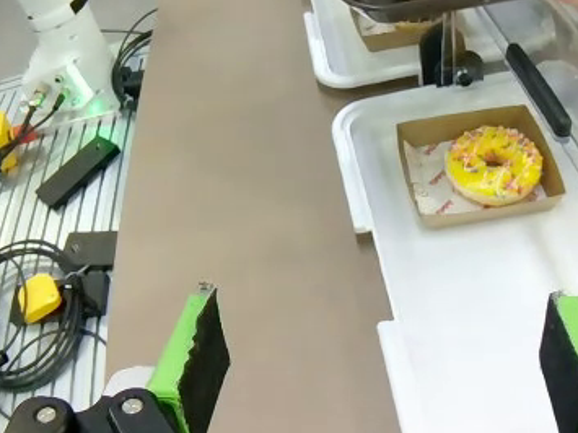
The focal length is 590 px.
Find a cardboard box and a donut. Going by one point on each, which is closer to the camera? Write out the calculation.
Cardboard box: at (435, 131), depth ≈ 62.2 cm
Donut: at (492, 166), depth ≈ 56.4 cm
Depths: 56.4 < 62.2
Closer: donut
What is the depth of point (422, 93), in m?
0.661
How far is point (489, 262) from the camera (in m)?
0.512
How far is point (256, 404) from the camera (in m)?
0.452
